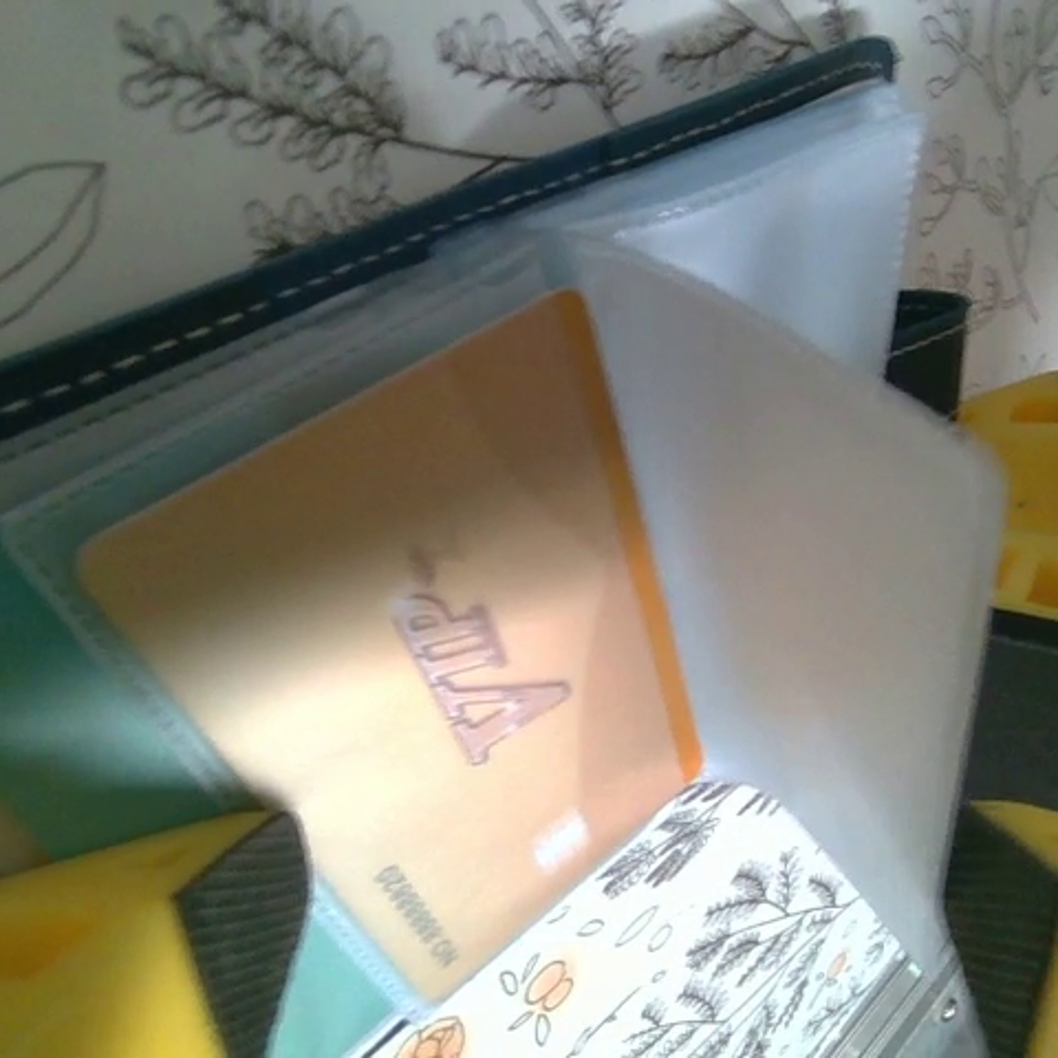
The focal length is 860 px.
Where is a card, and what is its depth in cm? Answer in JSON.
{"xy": [402, 607], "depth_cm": 8.8}
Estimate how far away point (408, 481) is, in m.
0.084
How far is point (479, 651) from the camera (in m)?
0.097
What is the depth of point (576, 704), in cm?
11.1
